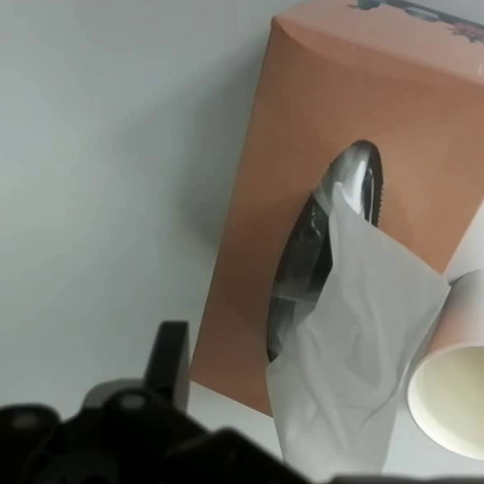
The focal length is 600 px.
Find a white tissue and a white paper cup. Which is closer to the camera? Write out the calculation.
White tissue: pixel (353, 340), depth ≈ 26.6 cm
White paper cup: pixel (462, 410), depth ≈ 38.4 cm
Compare the depths: 26.6 < 38.4
Answer: white tissue
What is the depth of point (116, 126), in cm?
46.8
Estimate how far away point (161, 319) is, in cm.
55.8
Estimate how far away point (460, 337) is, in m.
0.337
